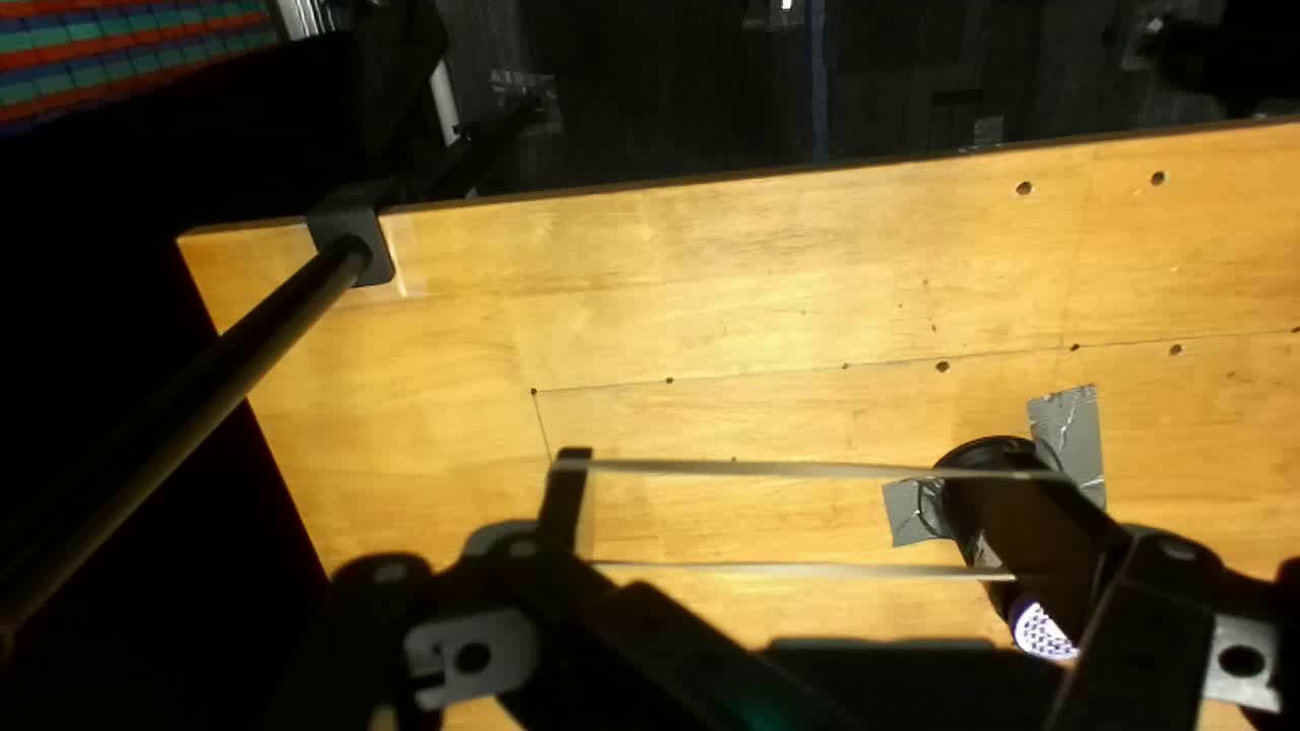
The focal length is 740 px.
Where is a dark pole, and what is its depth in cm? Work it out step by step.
Pixel: (165, 429)
Opposite edges: (138, 409), (187, 455)
Apparent size = √((187 - 138)² + (455 - 409)²) = 67 px
Actual size ≈ 2.7 cm
Depth = focal length · actual size / apparent size = 740 · 2.7 / 67 = 29.8 cm
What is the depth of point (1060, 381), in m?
0.541
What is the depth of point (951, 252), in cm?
49.5
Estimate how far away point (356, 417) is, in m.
0.581
